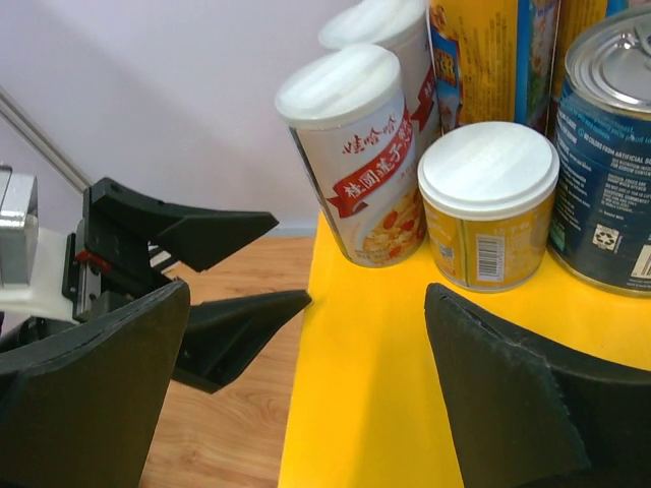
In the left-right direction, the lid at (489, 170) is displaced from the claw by 8.7 cm right.
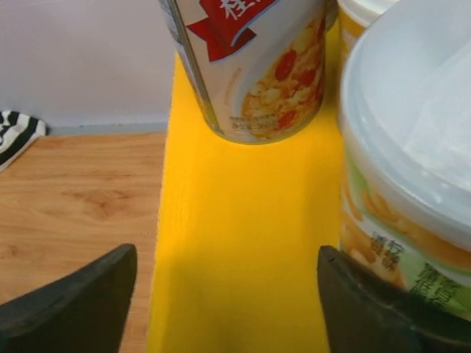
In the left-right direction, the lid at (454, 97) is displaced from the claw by 4.6 cm right.
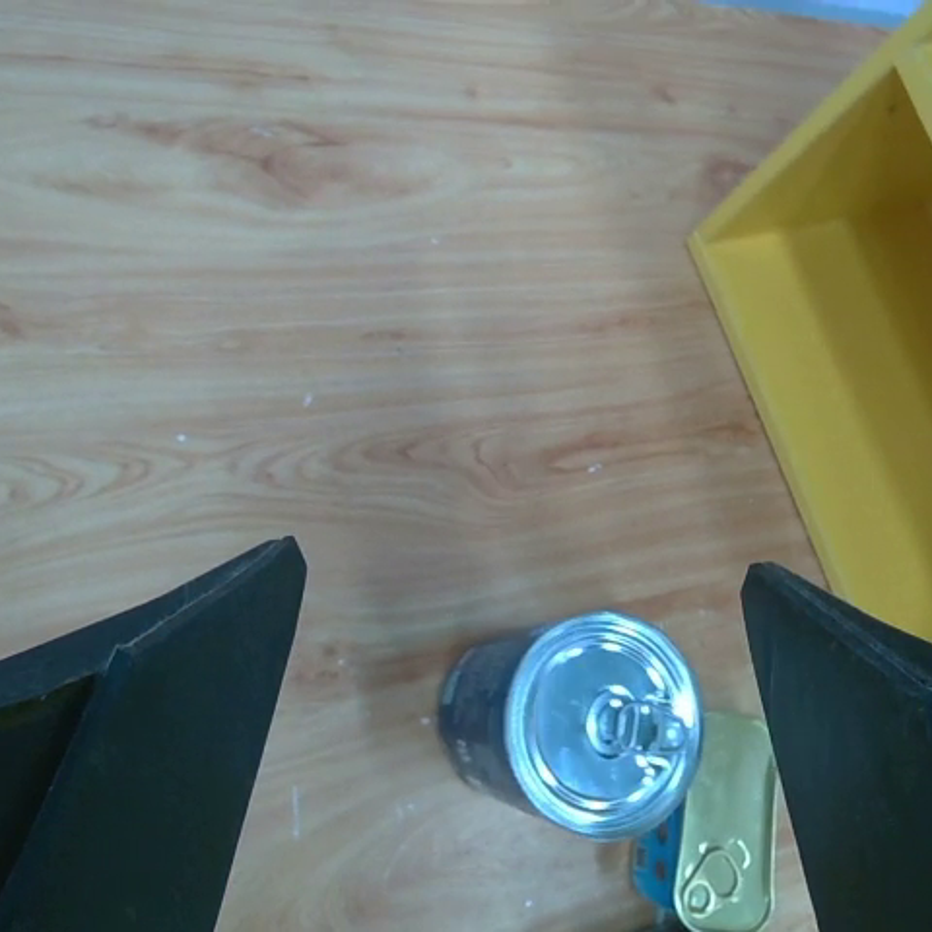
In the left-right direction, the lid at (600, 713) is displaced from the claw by 3.0 cm right.
